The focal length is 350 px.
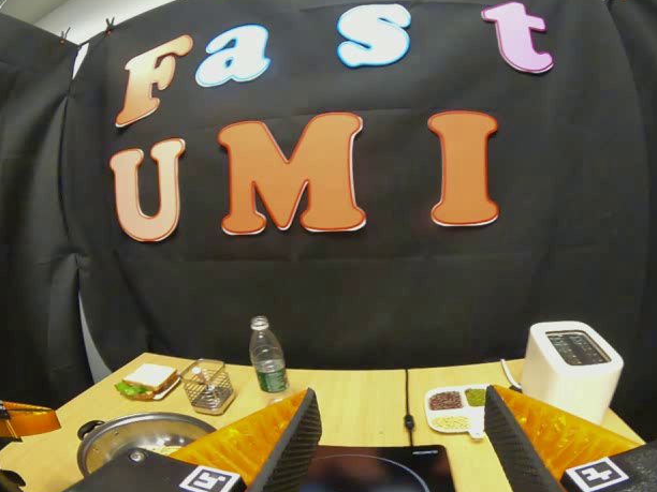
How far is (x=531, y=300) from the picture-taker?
77.8 cm

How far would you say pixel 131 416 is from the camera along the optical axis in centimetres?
50.0

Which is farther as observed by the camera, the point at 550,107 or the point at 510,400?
the point at 550,107

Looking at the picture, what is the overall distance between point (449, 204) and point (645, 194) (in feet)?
2.003

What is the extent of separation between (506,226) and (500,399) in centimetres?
75.8

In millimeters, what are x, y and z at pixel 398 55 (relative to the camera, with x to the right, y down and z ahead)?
(160, -575, 765)

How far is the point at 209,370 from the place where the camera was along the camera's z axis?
2.220 ft

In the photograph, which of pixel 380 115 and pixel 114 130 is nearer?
pixel 380 115

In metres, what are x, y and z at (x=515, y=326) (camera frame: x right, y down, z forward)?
(0.491, 0.250, 0.795)

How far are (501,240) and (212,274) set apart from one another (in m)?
0.774

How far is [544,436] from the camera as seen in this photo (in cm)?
8.4

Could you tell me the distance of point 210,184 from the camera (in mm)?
879

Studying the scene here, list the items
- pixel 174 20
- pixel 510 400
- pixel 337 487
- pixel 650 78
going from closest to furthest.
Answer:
pixel 510 400 < pixel 337 487 < pixel 650 78 < pixel 174 20

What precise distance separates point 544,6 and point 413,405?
4.303 feet

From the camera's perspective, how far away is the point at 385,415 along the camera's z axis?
59.4cm

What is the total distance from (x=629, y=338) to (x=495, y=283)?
1.759 feet

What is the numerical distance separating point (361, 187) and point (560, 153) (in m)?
0.539

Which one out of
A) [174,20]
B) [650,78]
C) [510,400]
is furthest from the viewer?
[174,20]

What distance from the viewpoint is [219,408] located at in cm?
63.9

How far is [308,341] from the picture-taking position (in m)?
0.896

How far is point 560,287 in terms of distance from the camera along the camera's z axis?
0.756 metres

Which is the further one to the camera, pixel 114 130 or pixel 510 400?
pixel 114 130

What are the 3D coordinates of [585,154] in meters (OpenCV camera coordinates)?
(0.670, -0.283, 0.694)
